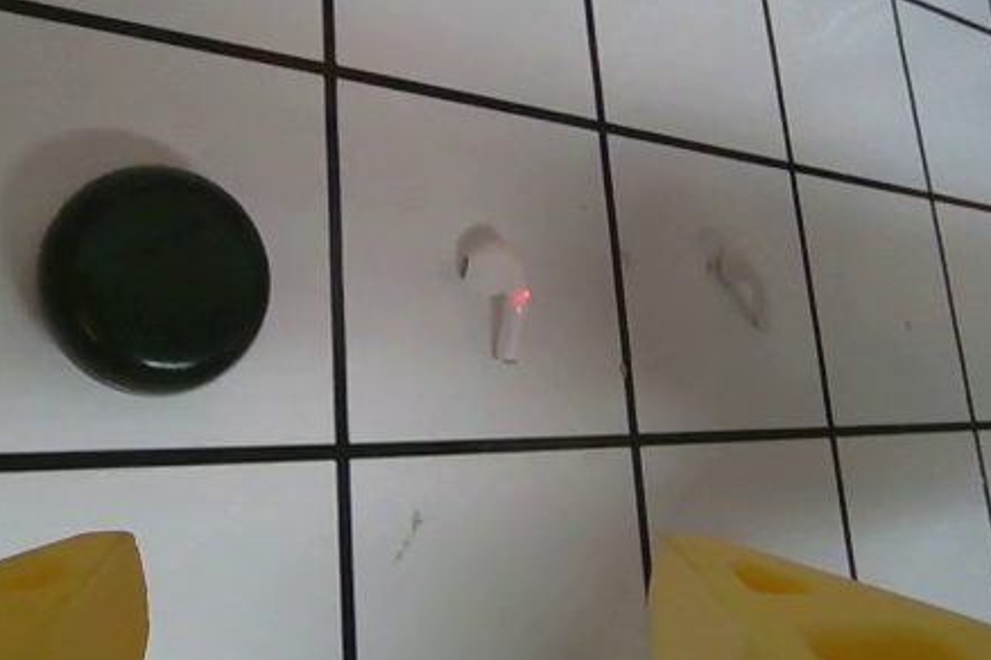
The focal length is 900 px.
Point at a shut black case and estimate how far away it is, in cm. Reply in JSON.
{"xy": [154, 279], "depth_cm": 18.3}
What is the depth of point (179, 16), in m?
0.221
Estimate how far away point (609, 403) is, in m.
0.266
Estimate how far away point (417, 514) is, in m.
0.225
